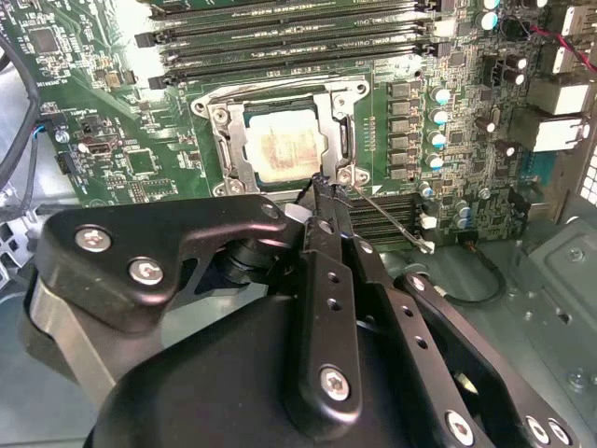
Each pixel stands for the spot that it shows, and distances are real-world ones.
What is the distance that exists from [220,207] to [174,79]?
136 mm

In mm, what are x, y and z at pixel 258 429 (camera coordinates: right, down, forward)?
(-6, 32, 57)

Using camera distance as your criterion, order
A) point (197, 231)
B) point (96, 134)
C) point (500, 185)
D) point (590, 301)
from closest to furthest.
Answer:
point (197, 231), point (590, 301), point (96, 134), point (500, 185)

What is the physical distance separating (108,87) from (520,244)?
0.286 meters

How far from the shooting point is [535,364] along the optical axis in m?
0.187

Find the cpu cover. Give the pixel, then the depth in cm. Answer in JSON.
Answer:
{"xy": [233, 154], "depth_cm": 22.4}

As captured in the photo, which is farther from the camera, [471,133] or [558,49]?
[471,133]

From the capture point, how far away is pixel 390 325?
0.087 m

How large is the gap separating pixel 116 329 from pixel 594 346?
0.204 meters

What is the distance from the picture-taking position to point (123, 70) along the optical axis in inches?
8.02

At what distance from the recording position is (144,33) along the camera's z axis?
18.2 cm

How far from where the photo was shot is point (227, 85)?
20.7cm

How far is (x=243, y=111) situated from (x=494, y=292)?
187 millimetres

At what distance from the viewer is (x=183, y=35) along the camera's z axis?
0.627ft

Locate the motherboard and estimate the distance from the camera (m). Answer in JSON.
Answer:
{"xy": [122, 102], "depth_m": 0.213}

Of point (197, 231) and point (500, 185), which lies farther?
point (500, 185)

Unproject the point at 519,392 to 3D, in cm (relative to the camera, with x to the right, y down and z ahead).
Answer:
(5.2, 4.0, 8.5)

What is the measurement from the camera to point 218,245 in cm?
9.6

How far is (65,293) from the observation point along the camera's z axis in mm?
66
